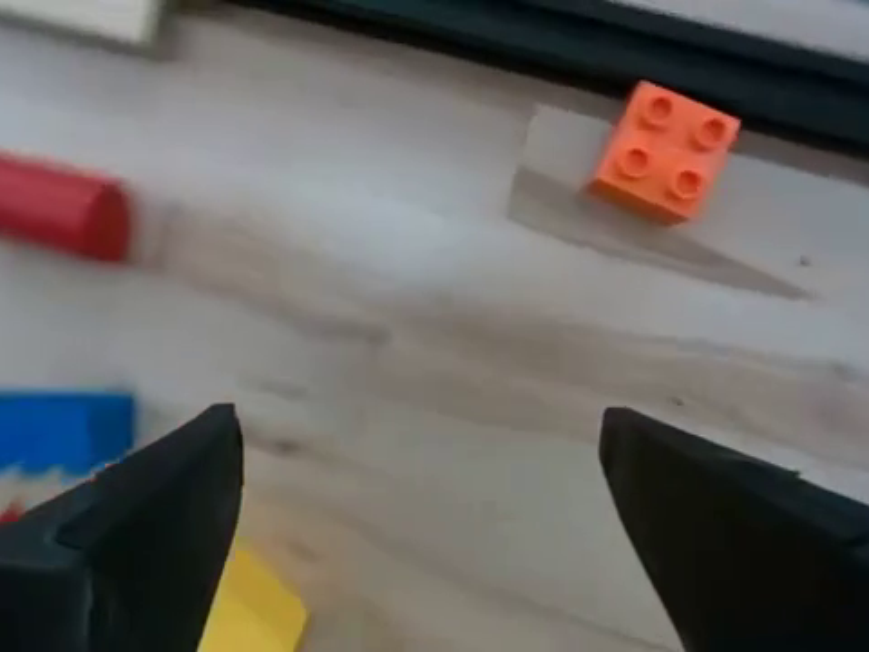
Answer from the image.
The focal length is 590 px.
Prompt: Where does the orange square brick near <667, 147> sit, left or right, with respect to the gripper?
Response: right

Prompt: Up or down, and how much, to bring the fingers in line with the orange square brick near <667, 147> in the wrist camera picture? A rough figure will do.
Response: 5 cm up

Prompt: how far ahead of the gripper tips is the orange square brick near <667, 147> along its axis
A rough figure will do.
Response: 9 cm

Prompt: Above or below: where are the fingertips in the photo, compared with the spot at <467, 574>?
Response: above

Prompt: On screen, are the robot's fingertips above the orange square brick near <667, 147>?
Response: no

